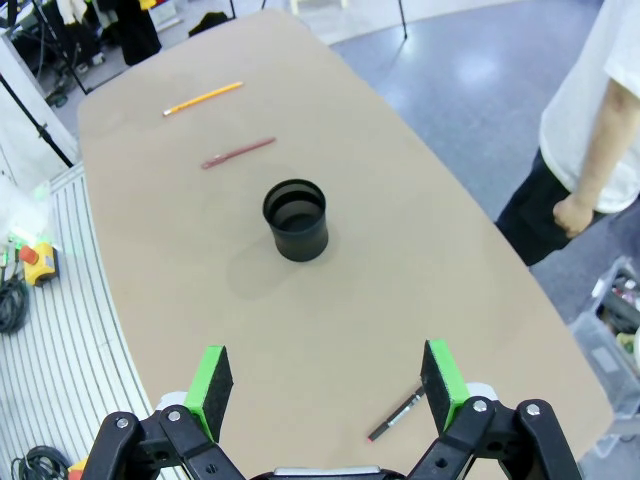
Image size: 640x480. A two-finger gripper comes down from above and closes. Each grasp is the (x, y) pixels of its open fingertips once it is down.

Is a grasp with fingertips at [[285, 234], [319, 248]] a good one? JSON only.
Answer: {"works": false, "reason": "finger_hits_object"}

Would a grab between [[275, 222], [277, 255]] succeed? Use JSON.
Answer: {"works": true}

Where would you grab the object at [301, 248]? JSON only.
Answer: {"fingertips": [[269, 242], [331, 227]]}

